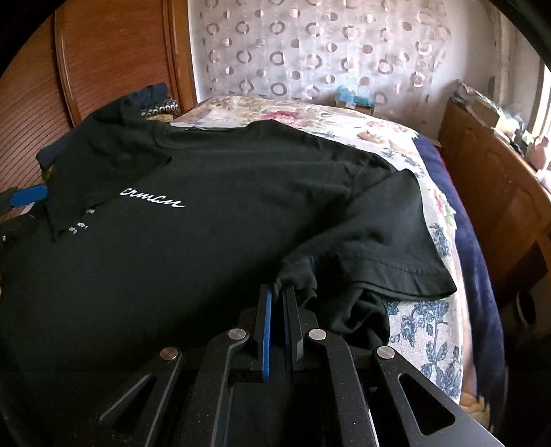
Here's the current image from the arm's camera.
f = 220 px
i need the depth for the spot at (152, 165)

It's 243 millimetres away.

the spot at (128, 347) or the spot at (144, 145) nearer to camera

The spot at (128, 347), I think.

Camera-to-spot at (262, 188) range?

200 millimetres, roughly.

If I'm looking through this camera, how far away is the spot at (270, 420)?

It's 74 millimetres away.

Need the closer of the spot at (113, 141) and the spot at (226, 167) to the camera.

It's the spot at (226, 167).

